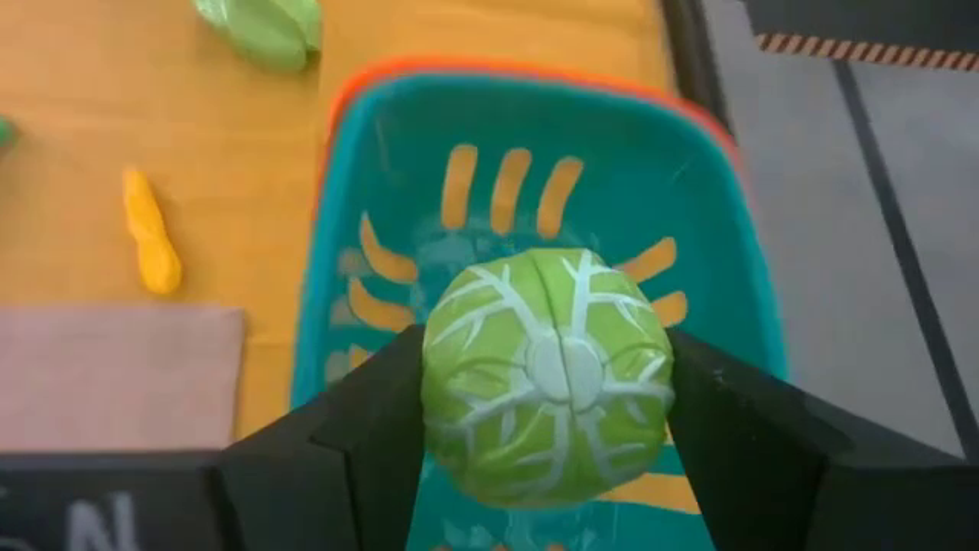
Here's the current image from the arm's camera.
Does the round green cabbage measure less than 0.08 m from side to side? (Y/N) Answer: Y
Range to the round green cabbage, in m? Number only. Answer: 0.082
